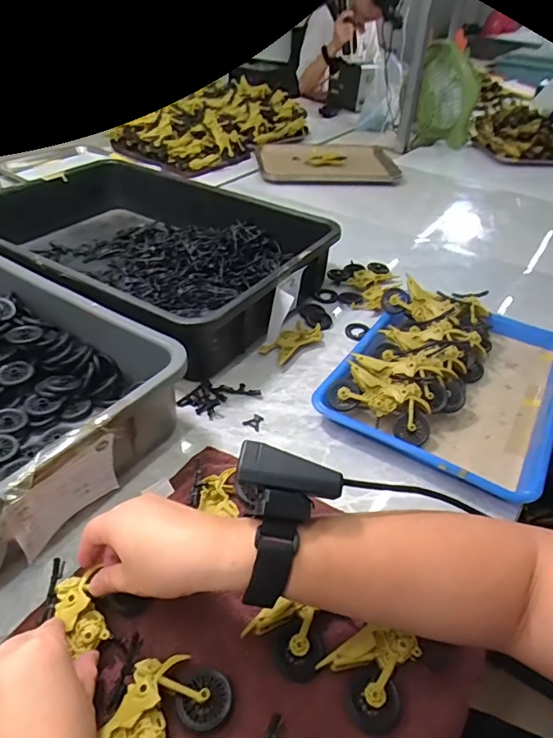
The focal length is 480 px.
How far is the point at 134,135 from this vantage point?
1217mm

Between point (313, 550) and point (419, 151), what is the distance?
141.6 cm

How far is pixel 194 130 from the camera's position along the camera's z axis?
1.214m

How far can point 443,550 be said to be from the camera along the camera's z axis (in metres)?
0.295

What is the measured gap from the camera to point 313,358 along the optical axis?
643 millimetres

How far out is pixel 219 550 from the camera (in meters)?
0.299

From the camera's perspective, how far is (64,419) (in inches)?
21.11

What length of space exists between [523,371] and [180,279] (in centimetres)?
51.0

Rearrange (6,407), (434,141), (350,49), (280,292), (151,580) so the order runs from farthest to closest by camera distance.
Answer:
(350,49) → (434,141) → (280,292) → (6,407) → (151,580)

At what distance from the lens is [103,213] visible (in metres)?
0.955

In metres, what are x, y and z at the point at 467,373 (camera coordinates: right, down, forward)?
(0.240, 0.006, 0.605)

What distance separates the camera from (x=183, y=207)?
0.933 meters

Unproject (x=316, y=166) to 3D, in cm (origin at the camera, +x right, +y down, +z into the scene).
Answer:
(10.0, -50.6, 122.4)

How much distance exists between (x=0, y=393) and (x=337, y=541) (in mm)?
427

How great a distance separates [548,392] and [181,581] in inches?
19.70

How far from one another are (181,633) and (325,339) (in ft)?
1.405

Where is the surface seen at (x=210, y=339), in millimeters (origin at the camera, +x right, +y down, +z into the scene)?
(-77, -34, 563)

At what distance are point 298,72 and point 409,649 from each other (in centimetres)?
216.3

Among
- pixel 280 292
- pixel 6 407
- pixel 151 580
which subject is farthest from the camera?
pixel 280 292

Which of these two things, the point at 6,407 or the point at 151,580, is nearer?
the point at 151,580

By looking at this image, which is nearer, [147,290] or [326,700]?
[326,700]

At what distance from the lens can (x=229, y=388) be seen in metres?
0.590

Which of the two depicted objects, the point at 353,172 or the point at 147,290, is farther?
the point at 353,172
